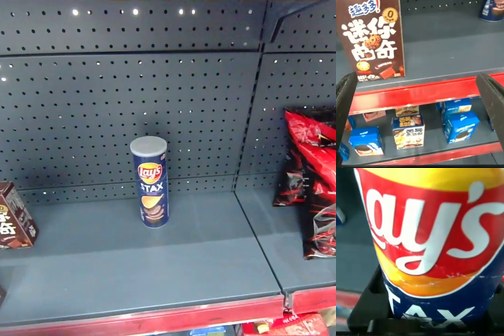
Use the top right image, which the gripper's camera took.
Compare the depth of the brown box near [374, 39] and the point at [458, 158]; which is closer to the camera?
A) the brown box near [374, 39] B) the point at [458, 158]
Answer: A
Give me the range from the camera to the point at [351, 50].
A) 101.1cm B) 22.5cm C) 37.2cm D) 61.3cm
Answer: B
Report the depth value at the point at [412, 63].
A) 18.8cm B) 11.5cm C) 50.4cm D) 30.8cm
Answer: D
